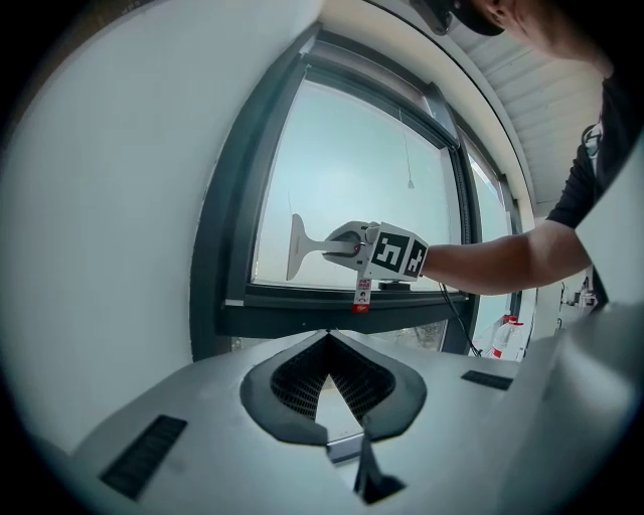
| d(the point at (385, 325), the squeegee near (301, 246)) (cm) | 30 |
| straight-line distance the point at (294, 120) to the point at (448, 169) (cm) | 74 |
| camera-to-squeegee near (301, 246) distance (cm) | 32 |
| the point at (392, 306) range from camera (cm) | 37 |
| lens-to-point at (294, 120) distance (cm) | 37 |
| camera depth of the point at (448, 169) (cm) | 57 |
